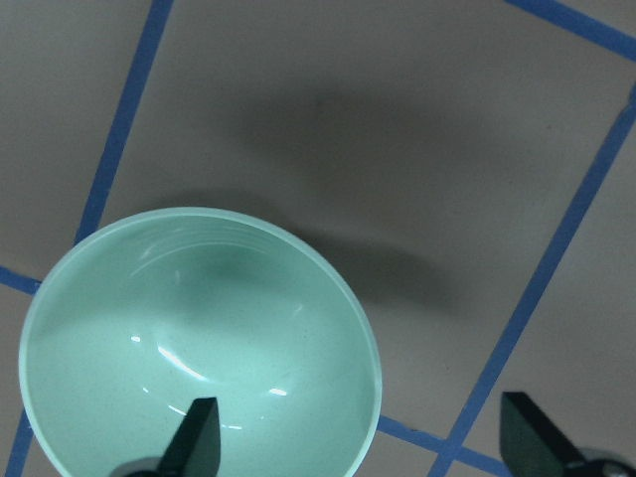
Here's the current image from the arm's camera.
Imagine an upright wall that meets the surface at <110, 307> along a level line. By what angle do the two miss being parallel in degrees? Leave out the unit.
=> 19
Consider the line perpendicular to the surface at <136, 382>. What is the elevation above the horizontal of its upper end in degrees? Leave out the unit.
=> 26
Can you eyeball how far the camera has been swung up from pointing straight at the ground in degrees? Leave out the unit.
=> 11
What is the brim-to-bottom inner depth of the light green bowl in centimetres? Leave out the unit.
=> 6.2
